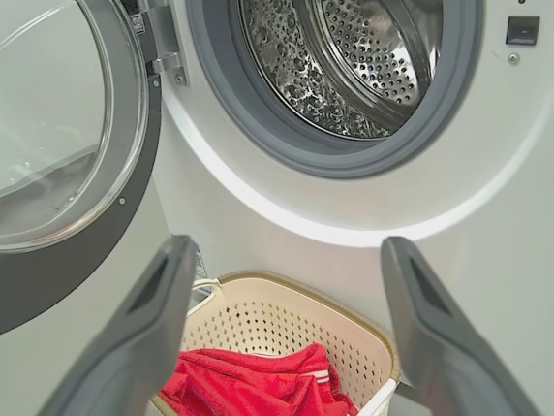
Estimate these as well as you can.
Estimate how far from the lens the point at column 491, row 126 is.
43.0 cm
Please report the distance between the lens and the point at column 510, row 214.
43.3 cm
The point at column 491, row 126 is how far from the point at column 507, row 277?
14.9 cm
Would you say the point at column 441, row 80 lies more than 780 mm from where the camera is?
No
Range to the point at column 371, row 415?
45.7 cm
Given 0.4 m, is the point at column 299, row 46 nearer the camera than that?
No
